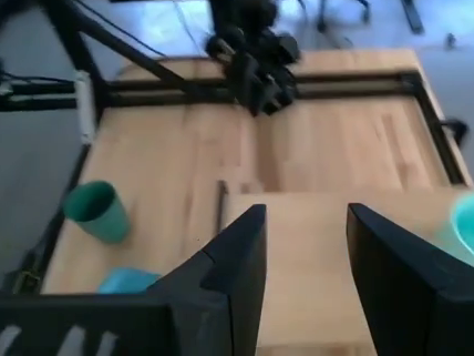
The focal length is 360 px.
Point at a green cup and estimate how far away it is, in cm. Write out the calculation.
Location: (109, 216)
Endpoints: (74, 190), (127, 230)
Apparent size = √((127 − 74)² + (230 − 190)²) = 66 px
Actual size ≈ 10.8 cm
Depth = focal length × actual size ÷ apparent size = 360 × 10.8 ÷ 66 = 58.9 cm
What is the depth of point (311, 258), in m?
0.456
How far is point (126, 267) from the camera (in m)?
0.600
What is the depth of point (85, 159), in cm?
74.7
